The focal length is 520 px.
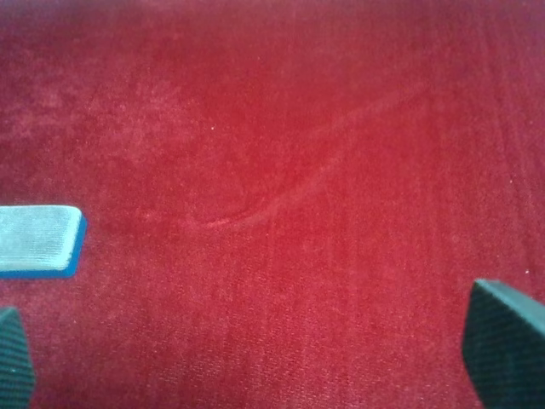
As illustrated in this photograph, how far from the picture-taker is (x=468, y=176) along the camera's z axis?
43.5 cm

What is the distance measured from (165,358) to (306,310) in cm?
10.4

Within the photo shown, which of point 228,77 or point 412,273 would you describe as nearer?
point 412,273

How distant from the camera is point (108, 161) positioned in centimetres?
46.7

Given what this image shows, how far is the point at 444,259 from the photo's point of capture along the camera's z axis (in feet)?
1.299

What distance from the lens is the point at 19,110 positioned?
0.509 m

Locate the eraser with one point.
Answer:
[38, 241]

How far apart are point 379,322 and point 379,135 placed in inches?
6.93

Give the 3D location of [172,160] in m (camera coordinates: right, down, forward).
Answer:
(-0.093, -0.048, 0.463)

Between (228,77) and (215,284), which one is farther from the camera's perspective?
(228,77)

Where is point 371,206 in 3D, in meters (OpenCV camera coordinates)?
(0.077, -0.007, 0.425)

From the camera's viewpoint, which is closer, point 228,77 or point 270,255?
point 270,255

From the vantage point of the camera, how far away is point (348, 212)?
423 millimetres

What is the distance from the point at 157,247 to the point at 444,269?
0.222 m

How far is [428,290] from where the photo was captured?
383mm

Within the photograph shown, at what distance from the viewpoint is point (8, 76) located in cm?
53.7

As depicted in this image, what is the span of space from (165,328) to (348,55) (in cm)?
31.9

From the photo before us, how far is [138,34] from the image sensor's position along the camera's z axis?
0.560 meters
